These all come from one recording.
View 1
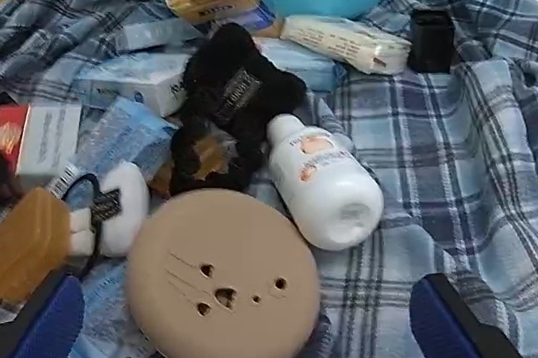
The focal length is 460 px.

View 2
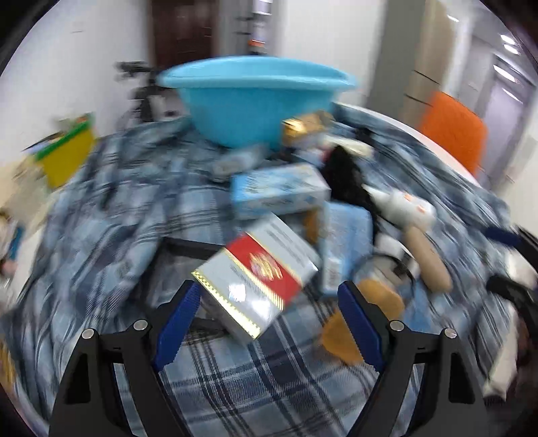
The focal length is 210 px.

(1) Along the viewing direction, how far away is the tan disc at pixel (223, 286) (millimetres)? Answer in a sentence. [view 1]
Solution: The distance between the lens and the tan disc at pixel (223, 286) is 170 millimetres.
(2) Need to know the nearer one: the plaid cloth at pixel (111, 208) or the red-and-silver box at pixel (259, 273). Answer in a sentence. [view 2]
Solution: Between the red-and-silver box at pixel (259, 273) and the plaid cloth at pixel (111, 208), the nearer to the camera turns out to be the red-and-silver box.
